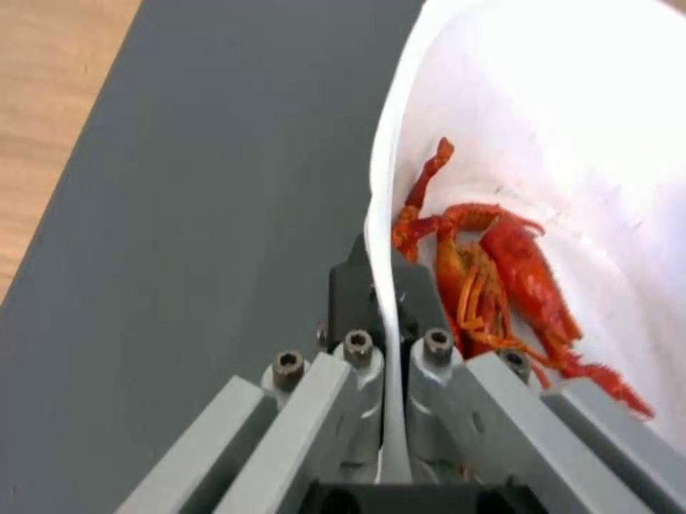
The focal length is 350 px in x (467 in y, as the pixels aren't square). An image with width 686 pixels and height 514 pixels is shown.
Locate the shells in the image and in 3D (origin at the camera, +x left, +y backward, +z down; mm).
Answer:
(500, 285), at (-82, -180, 11)

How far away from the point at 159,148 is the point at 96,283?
2.83 inches

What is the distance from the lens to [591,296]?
0.21 meters

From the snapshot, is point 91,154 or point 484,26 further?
point 91,154

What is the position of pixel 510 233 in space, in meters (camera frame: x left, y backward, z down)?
(-0.091, -0.188, -0.010)

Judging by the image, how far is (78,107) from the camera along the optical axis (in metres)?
0.22

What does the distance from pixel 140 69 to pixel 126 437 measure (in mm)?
181

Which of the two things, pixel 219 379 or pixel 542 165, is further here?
pixel 542 165

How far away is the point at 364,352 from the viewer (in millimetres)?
98

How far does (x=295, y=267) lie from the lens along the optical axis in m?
0.20

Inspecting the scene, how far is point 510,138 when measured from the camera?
20.3 cm

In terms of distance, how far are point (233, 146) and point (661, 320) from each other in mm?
263

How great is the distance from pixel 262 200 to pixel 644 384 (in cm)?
23.4

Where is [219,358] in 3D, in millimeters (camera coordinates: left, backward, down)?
(61, -172, 38)

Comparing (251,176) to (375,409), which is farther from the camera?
(251,176)

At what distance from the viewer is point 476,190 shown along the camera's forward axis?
0.21 metres

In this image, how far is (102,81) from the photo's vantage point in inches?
8.91

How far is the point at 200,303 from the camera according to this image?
18.1cm
